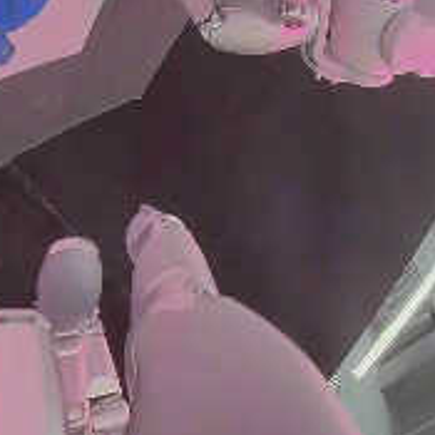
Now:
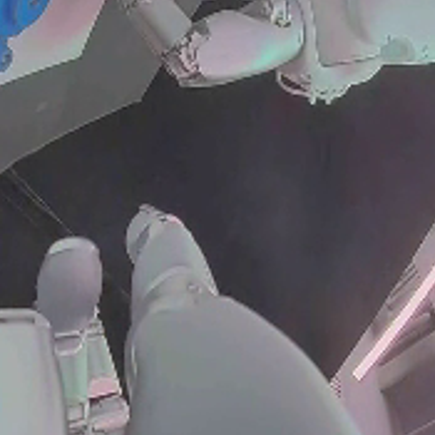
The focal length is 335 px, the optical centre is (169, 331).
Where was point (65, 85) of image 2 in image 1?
[66, 80]
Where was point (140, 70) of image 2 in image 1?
[141, 67]
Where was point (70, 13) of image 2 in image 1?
[71, 8]
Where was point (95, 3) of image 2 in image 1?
out of view
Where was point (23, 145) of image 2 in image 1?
[24, 139]
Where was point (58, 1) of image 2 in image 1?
out of view
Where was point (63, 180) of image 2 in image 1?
[64, 176]
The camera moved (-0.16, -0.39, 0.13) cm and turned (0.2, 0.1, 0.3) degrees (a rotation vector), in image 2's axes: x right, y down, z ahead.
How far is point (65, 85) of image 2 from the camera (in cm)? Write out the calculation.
Match in image 1: (66, 80)
Lens distortion: too large to triangulate
Estimated depth ≈ 35.4 cm
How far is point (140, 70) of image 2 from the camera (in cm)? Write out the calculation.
Match in image 1: (141, 67)
Lens distortion: too large to triangulate
Estimated depth ≈ 55.5 cm
